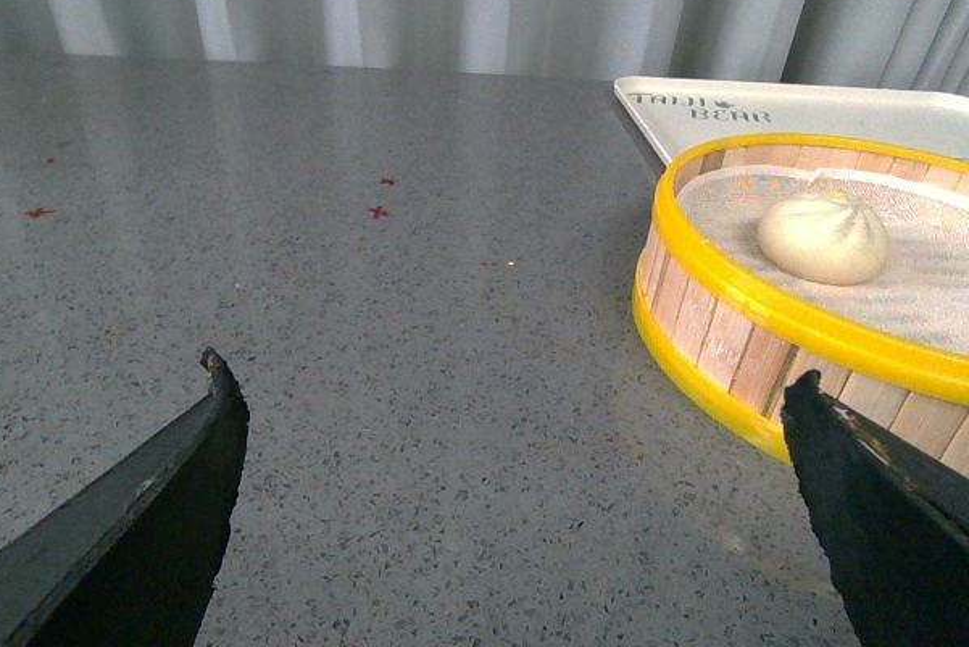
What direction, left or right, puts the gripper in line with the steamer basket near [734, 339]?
right

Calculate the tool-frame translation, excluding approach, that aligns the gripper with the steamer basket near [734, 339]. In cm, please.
right 10.0 cm, down 7.7 cm

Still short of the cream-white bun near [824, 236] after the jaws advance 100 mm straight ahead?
yes

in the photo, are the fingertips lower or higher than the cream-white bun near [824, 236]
lower

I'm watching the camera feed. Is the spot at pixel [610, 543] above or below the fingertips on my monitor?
below

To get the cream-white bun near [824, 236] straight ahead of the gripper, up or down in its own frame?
down

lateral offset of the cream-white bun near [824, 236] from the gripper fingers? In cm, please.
right 17.0 cm

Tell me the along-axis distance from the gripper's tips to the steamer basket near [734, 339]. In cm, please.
12.2 cm

